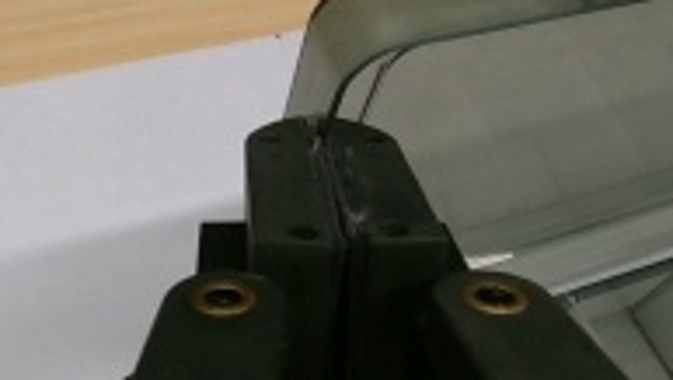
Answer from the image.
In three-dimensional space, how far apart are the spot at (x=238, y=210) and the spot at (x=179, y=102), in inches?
2.2
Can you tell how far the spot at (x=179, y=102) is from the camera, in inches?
11.6
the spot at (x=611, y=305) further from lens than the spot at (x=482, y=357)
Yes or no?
Yes
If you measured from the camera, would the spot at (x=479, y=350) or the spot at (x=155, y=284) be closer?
spot at (x=479, y=350)
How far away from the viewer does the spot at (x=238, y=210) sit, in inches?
10.6
